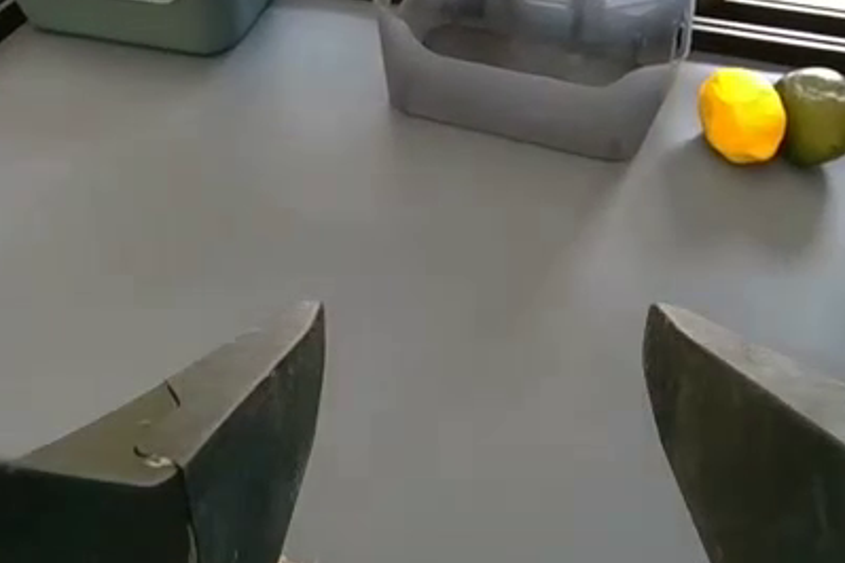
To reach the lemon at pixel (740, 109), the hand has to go right.
